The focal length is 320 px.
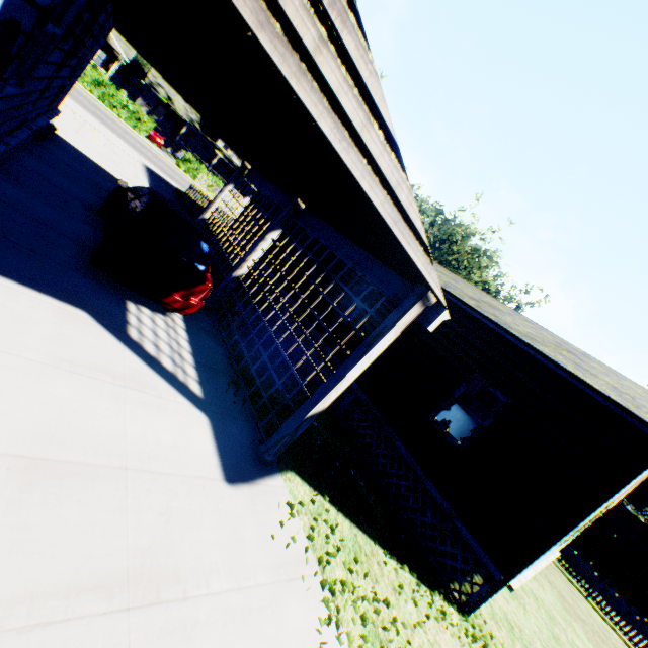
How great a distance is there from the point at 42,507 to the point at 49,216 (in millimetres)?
6006

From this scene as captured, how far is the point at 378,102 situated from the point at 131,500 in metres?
4.29

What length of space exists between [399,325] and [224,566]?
3572mm

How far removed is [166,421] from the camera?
4328 mm

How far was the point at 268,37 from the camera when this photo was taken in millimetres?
2156

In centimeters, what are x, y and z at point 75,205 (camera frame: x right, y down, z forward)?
(-584, -280, 762)

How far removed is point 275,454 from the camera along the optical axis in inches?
204

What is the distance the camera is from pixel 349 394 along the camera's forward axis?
9.49 meters

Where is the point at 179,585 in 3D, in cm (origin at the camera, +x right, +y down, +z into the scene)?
(-129, 233, 289)

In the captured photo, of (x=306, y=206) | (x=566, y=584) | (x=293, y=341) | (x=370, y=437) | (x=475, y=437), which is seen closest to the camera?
(x=475, y=437)

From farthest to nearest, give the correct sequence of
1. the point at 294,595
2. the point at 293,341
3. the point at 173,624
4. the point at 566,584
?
the point at 566,584 > the point at 293,341 > the point at 294,595 > the point at 173,624

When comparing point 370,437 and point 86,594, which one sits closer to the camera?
point 86,594

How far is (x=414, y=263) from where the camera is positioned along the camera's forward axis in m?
3.97

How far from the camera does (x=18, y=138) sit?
17.1 feet

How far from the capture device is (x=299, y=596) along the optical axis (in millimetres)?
3713

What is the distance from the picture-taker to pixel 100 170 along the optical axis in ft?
37.7

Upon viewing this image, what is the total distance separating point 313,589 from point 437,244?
8219 centimetres

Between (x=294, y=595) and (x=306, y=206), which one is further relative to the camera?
(x=306, y=206)

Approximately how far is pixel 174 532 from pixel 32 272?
4.18 meters

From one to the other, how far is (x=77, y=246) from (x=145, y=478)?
5017 millimetres

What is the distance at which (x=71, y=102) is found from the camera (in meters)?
17.3

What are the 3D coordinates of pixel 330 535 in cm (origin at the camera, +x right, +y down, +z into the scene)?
(10, 327, 501)

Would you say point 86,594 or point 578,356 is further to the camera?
point 578,356
